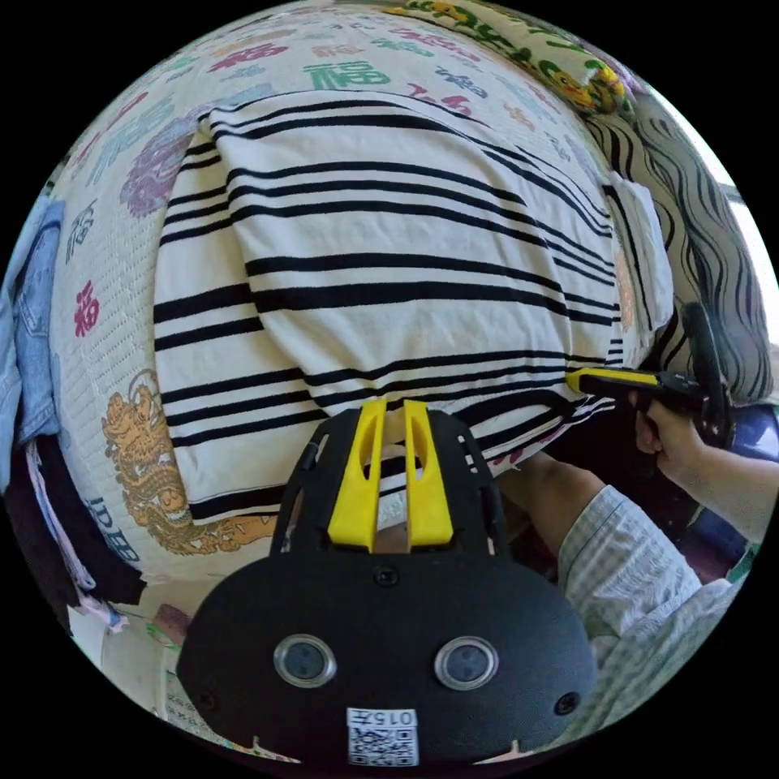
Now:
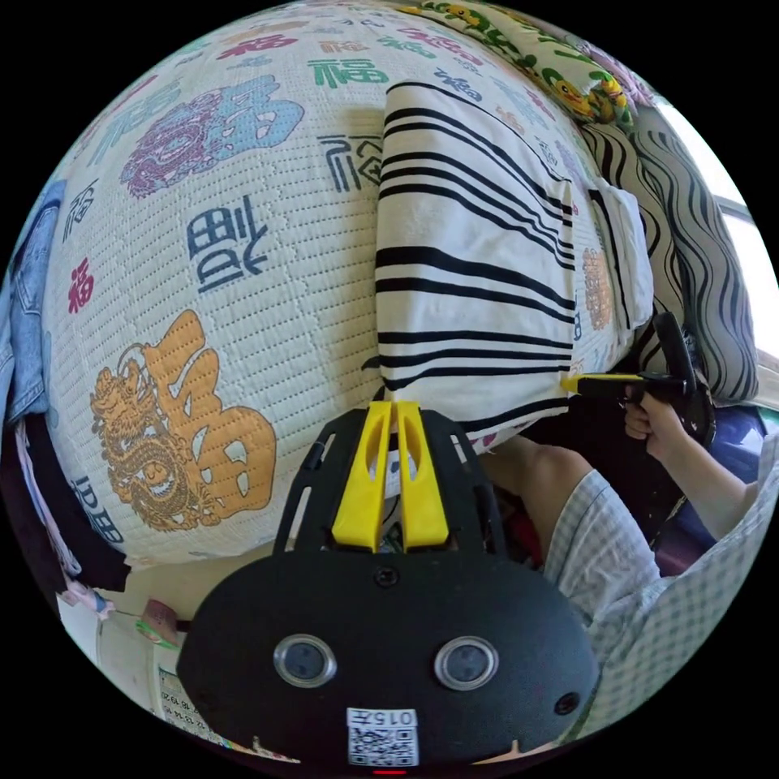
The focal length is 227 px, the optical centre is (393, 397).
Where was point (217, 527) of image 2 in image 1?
[236, 552]
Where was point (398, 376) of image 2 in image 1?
moved
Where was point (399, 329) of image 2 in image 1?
moved
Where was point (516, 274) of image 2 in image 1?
moved
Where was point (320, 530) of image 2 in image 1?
on the gripper
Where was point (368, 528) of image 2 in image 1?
on the gripper
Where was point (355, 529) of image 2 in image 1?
on the gripper
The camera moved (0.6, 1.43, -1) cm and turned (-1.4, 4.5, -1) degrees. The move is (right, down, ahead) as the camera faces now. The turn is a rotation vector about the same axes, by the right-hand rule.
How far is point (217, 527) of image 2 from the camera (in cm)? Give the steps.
Match in image 1: (236, 552)
Lens distortion: too large to triangulate
Estimated depth ≈ 14.1 cm
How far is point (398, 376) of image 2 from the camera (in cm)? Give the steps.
Match in image 1: it moved, so can't triangulate
Estimated depth ≈ 16.3 cm
